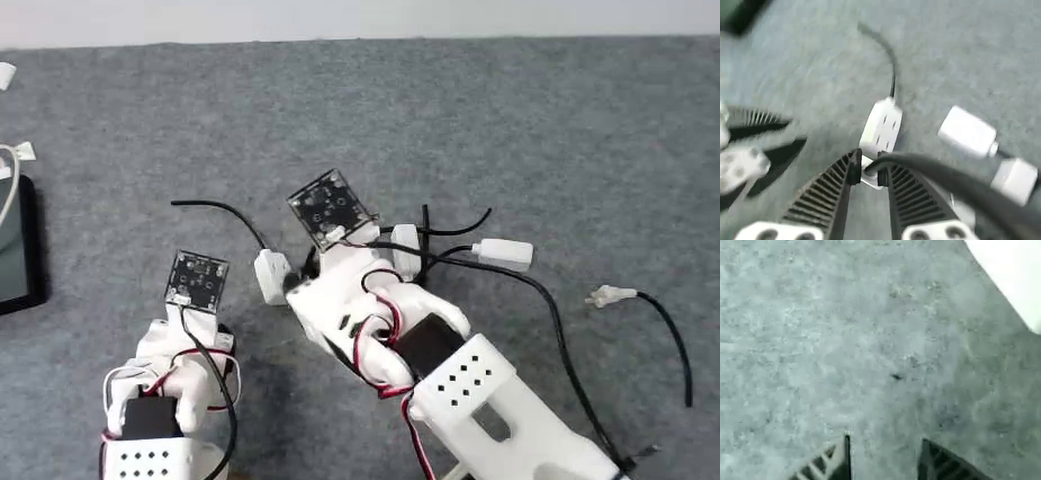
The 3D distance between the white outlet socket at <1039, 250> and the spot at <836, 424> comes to 8.3 centimeters.
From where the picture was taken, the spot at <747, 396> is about 17.4 centimeters away.
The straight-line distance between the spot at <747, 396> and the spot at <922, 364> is 6.2 centimeters.
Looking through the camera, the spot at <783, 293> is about 18.1 centimeters away.
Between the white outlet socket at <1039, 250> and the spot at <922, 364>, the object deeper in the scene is the spot at <922, 364>.
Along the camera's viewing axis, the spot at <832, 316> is 17.6 centimeters out.
